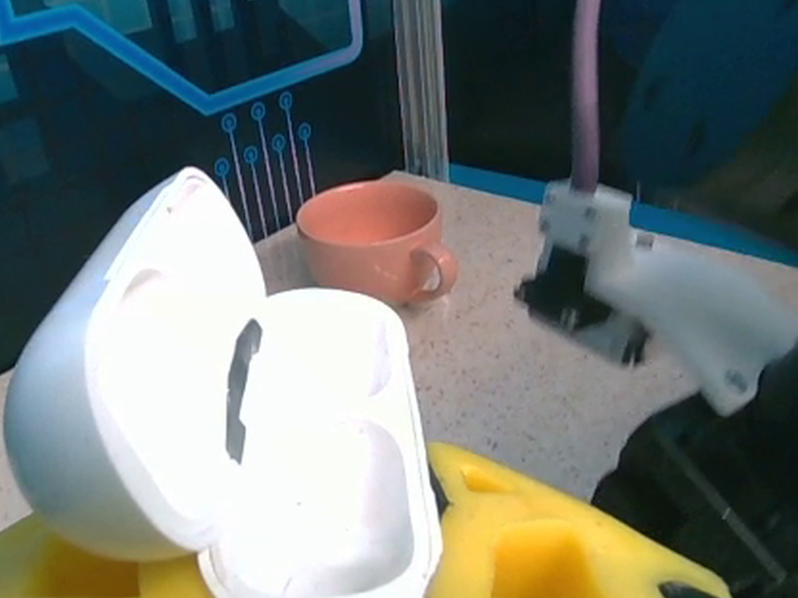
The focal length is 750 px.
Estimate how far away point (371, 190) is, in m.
0.645
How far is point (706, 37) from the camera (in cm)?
13.8
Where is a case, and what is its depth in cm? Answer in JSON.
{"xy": [194, 414], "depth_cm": 6.6}
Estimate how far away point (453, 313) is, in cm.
59.3
